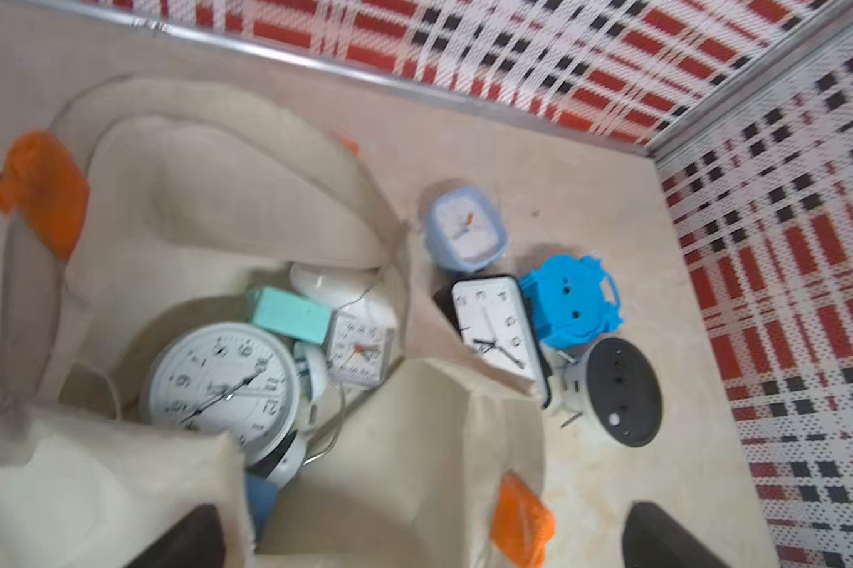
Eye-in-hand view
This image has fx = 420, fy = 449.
Question: Someone wants to drag the round white clock located at 225,383 to the small square clock located at 360,347. Do they drag it right or left in the picture?
a. right b. left
Answer: a. right

Question: Would 9.1 centimeters of travel straight ahead put the fingertips further forward than the round white clock located at 225,383?
a. Yes b. No
Answer: b. No

